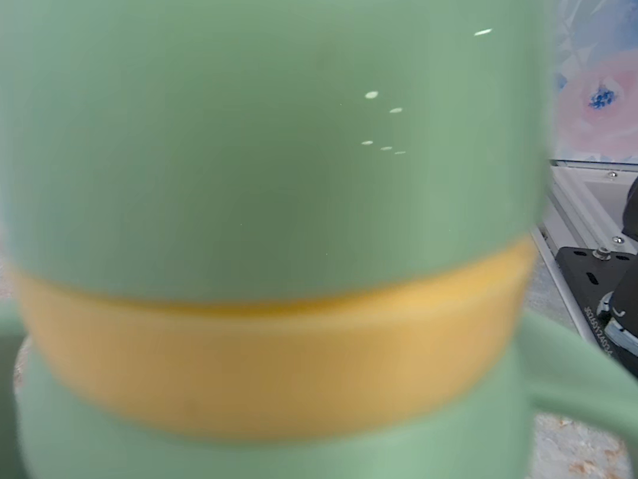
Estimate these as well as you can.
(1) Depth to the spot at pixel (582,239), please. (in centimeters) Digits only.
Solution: 43
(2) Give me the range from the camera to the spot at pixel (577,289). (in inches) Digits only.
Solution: 15
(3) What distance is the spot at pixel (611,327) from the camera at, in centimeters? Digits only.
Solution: 33
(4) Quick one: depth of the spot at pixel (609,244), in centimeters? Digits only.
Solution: 43
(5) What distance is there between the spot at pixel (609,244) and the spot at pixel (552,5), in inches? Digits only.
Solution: 10
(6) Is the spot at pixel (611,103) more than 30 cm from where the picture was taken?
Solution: Yes.
